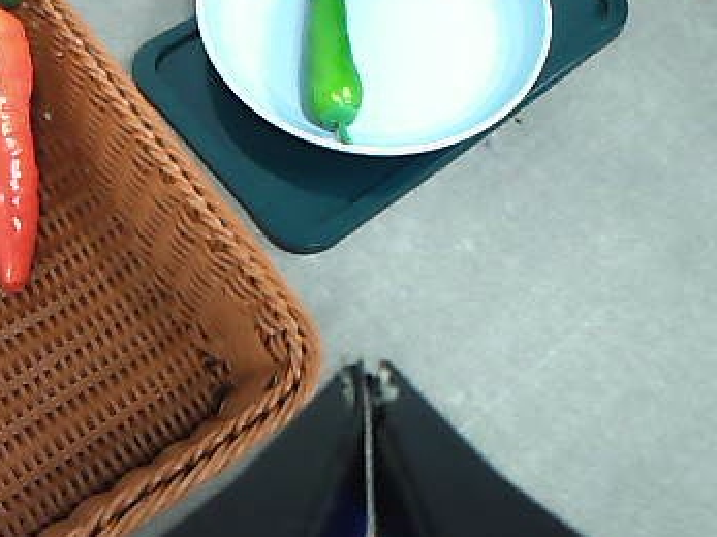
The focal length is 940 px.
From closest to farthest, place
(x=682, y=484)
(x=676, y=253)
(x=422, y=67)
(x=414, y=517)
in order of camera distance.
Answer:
(x=414, y=517) → (x=682, y=484) → (x=676, y=253) → (x=422, y=67)

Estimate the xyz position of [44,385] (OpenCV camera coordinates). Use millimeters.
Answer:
(-144, 53, 437)

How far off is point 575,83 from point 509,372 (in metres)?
0.178

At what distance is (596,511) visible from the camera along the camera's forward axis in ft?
1.400

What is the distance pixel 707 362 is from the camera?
0.456m

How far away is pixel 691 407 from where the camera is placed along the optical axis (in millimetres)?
447

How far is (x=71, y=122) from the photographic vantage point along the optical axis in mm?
484

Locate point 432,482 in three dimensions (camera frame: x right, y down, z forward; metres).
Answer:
(0.007, 0.021, 0.095)

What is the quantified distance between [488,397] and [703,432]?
0.100 metres

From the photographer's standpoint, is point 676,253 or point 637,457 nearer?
point 637,457

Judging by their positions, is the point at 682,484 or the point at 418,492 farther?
the point at 682,484

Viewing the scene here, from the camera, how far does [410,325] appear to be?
18.15 inches

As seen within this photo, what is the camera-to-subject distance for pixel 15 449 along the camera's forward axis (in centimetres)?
42.4

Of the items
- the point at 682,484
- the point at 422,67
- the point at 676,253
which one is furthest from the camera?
the point at 422,67

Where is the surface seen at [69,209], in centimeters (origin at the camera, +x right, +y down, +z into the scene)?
(-14.7, -3.0, 47.7)

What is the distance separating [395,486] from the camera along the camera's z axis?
9.8 centimetres

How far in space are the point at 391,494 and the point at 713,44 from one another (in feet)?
1.661

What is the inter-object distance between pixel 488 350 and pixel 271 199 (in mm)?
134

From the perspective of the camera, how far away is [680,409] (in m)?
0.446

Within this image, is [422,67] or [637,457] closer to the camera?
[637,457]

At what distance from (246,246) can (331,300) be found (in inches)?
2.56

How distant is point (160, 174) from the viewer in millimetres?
436

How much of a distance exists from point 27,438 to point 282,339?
0.126 meters
